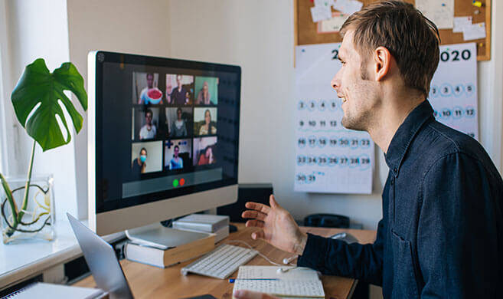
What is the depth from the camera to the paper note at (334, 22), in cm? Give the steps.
Opposite edges: (317, 23), (344, 21)
True size across the line of sight: about 13.0 cm
Size in the image = sqrt((344 - 317)^2 + (23 - 21)^2) = 27 px
Focal length: about 410 px
Depth = focal length * true size / size in the image = 410 * 13.0 / 27 = 197.4 cm
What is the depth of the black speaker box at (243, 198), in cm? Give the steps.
Opposite edges: (266, 183), (230, 222)
True size across the line of sight: about 24.3 cm
Size in the image = sqrt((266 - 230)^2 + (222 - 183)^2) = 53 px
Depth = focal length * true size / size in the image = 410 * 24.3 / 53 = 188.0 cm
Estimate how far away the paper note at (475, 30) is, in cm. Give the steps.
Opposite edges: (462, 31), (486, 31)
True size across the line of sight: about 10.2 cm
Size in the image = 486 - 462 = 24 px
Depth = focal length * true size / size in the image = 410 * 10.2 / 24 = 174.2 cm
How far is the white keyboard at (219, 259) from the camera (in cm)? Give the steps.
Opposite edges: (181, 271), (257, 252)
True size across the line of sight: about 25.3 cm
Size in the image = sqrt((257 - 181)^2 + (271 - 252)^2) = 78 px
Depth = focal length * true size / size in the image = 410 * 25.3 / 78 = 133.0 cm
